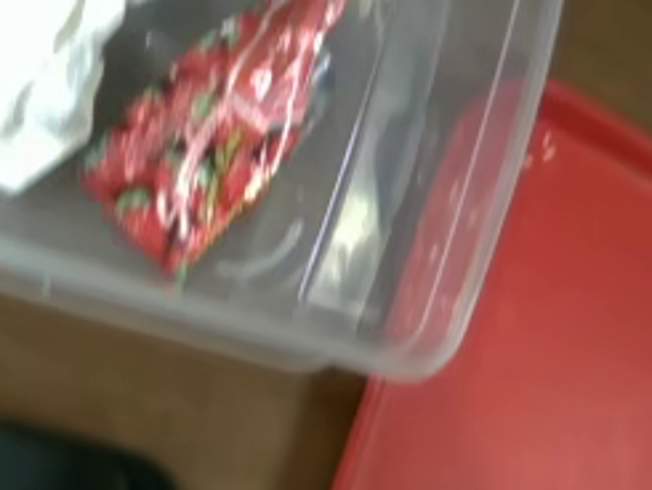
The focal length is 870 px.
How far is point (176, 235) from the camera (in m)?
0.307
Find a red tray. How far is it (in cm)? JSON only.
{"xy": [624, 454], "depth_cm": 41.5}
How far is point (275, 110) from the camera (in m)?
0.322
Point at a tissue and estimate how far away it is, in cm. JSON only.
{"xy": [11, 1], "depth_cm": 25.0}
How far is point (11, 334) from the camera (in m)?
0.296
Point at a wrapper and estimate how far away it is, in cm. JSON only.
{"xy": [224, 134], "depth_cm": 31.5}
